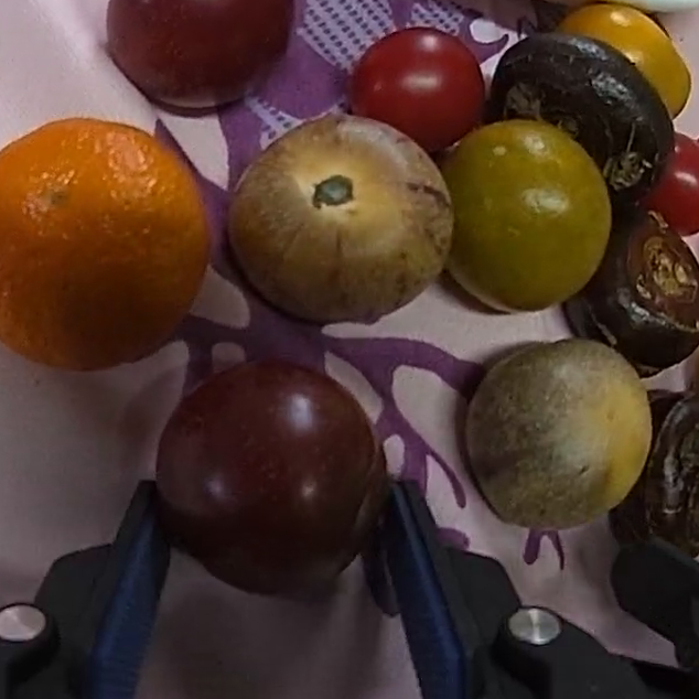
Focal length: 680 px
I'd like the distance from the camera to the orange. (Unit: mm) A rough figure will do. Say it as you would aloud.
One hundred three millimetres.
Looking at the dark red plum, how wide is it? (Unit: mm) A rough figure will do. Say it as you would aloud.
Thirty-seven millimetres.
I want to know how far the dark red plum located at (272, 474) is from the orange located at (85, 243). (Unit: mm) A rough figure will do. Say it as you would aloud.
Forty-six millimetres.
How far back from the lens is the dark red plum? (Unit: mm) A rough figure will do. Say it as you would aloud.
Ninety-six millimetres.
